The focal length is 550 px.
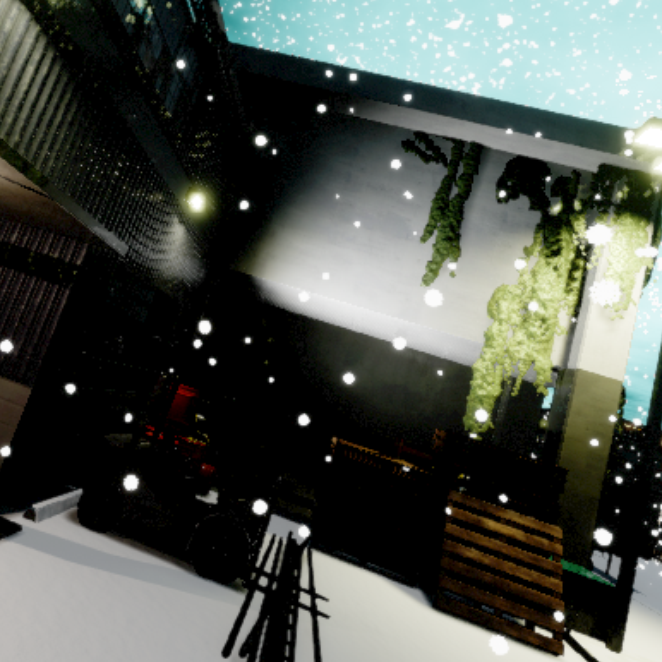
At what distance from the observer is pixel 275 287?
14610 millimetres

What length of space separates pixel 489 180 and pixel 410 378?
640 centimetres

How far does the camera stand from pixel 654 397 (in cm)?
1146

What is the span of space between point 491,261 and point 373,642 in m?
9.50

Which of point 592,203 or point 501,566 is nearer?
point 501,566

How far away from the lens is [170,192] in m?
8.76

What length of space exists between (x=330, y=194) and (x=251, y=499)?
9009mm

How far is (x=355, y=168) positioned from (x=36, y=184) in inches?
432

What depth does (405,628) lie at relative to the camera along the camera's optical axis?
820 cm

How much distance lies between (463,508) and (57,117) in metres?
9.29

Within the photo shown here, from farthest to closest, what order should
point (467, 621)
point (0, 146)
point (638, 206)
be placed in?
point (638, 206) > point (467, 621) > point (0, 146)

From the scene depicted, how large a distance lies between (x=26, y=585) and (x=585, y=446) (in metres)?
11.6

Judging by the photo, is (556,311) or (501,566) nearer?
(501,566)

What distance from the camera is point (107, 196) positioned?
6.61 meters

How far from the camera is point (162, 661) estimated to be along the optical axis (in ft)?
15.7

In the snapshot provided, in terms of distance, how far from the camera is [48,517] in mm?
6872

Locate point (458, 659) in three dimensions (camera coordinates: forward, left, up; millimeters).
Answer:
(7813, -1534, -4114)

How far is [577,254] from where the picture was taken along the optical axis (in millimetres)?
14180

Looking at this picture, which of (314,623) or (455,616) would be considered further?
(455,616)

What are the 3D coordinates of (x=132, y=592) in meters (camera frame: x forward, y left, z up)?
(5.81, 2.11, -2.71)

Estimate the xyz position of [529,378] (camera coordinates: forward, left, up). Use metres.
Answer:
(16.76, -5.41, -1.19)

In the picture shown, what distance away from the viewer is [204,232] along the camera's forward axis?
11467mm

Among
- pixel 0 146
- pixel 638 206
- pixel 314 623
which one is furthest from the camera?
pixel 638 206
